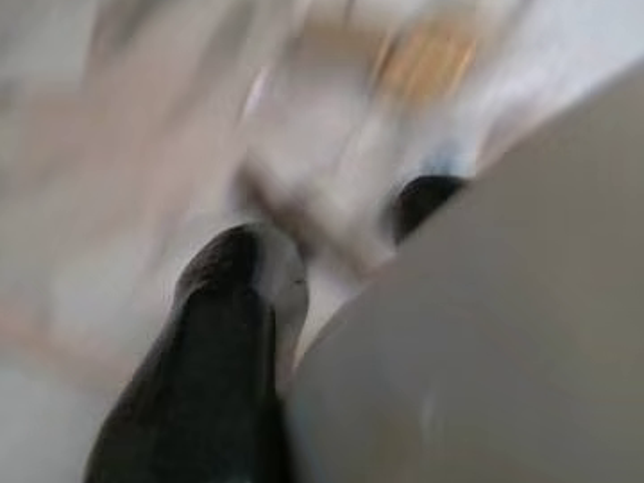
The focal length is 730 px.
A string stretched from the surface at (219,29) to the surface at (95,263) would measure thirty-eight centimetres.
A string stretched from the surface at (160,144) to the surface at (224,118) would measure ten centimetres.
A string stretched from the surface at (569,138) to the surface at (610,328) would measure two centimetres.
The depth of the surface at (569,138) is seven centimetres.
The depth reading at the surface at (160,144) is ninety-eight centimetres.
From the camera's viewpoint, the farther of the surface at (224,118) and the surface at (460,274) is the surface at (224,118).
